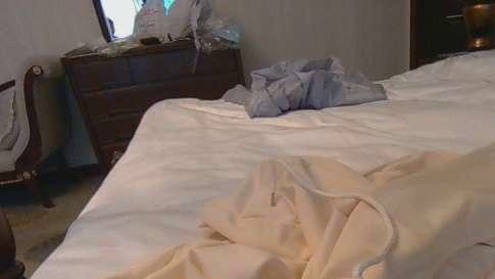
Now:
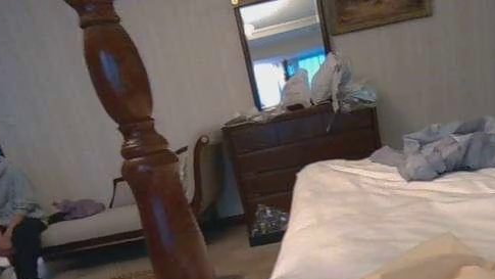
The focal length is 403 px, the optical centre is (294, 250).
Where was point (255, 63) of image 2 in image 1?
out of view
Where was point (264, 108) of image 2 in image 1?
[114, 40]
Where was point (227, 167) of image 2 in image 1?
[73, 107]
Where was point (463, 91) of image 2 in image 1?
[327, 40]
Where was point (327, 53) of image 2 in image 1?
out of view
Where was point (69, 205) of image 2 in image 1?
out of view
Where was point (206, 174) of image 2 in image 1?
[45, 114]
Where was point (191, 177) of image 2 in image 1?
[23, 116]
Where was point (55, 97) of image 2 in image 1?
out of view
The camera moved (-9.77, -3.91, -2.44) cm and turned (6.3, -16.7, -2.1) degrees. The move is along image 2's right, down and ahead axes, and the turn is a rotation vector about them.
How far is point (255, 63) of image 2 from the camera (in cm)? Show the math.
In image 1: out of view, so can't triangulate
Depth by eye ≈ 332.1 cm
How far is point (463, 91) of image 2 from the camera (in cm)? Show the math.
In image 1: (327, 40)
Lens distortion: small
Without the rotation = (327, 40) rotated by (-6.3, 16.7, 2.1) degrees = (454, 85)
Disparity in x = 454 − 463 = -9 px, too small to triangulate
Depth by eye ≈ 336.6 cm
